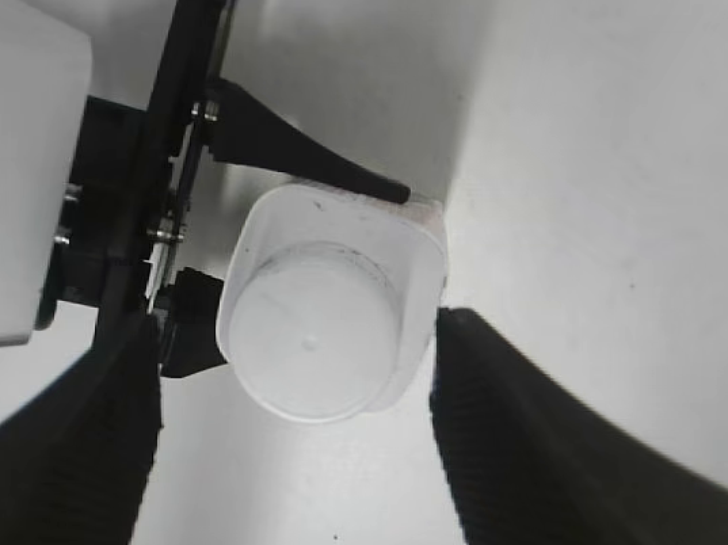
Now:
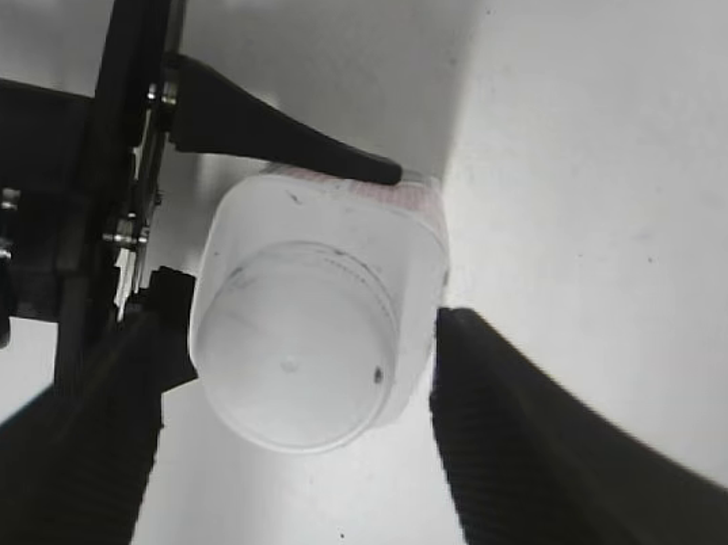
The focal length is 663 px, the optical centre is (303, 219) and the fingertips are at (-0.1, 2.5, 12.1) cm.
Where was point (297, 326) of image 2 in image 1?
[317, 310]
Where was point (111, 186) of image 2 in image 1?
[156, 188]
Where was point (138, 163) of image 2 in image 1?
[178, 170]
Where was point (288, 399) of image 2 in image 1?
[306, 372]
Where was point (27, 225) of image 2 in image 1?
[84, 216]
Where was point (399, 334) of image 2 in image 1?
[401, 327]
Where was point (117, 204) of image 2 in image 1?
[159, 204]
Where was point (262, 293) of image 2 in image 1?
[288, 281]
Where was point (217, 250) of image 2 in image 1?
[248, 246]
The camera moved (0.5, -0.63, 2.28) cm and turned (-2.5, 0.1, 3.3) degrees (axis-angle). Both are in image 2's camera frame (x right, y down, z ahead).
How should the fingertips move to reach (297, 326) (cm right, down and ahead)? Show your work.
In image 1: (317, 310)
Lens distortion: small
Without the rotation = (317, 310) rotated by (2.5, -0.1, -3.3) degrees = (320, 280)
Shift in y = 280 - 326 = -46 px
Pixels from centre = 280 - 219 = 61 px
Depth = (focal length × move down - pixels from centre × move ahead) / shift = (663 × (-0.63) - 61 × 2.28) / (-46) = (-417.69 - 139.08) / (-46) = -556.77 / (-46) = 12.1 cm
Right of the camera = (x - centre x) × depth / focal length = (297 - 303) × 12.1 / 663 = -0.1 cm
Down from the camera = (y - centre y) × depth / focal length = (326 - 219) × 12.1 / 663 = 2.0 cm
Offset = (right, down, depth) - fingertips = (-0.1, 2.0, 12.1) - (-0.1, 2.5, 12.1) = (0.0, -0.5, 0.0) cm
If I closed now, would that point be between the fingertips? yes
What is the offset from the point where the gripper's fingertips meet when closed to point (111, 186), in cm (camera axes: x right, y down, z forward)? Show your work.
In image 1: (156, 188)
Lens distortion: small
Without the rotation = (156, 188) rotated by (2.5, -0.1, -3.3) degrees = (152, 168)
Shift in x = 152 - 111 = 41 px
Pixels from centre = 152 - 303 = -151 px
Depth = (focal length × move right - pixels from centre × move ahead) / shift = (663 × 0.5 - (-151) × 2.28) / 41 = (331.5 - (-344.28)) / 41 = 675.78 / 41 = 16.5 cm
Right of the camera = (x - centre x) × depth / focal length = (111 - 303) × 16.5 / 663 = -4.8 cm
Down from the camera = (y - centre y) × depth / focal length = (186 - 219) × 16.5 / 663 = -0.8 cm
Offset = (right, down, depth) - fingertips = (-4.8, -0.8, 16.5) - (-0.1, 2.5, 12.1) = (-4.7, -3.3, 4.4) cm
If I closed now, would that point be between the fingertips? no
